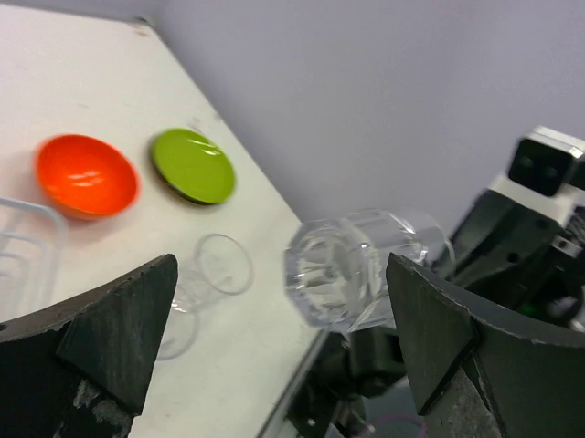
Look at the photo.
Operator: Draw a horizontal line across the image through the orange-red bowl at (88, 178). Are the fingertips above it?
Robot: No.
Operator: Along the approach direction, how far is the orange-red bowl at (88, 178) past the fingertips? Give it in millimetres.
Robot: 253 mm or so.
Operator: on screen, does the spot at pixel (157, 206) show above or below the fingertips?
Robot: The spot at pixel (157, 206) appears above the fingertips in the frame.
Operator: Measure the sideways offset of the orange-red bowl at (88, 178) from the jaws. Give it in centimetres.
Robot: Close to 25.0 cm left.
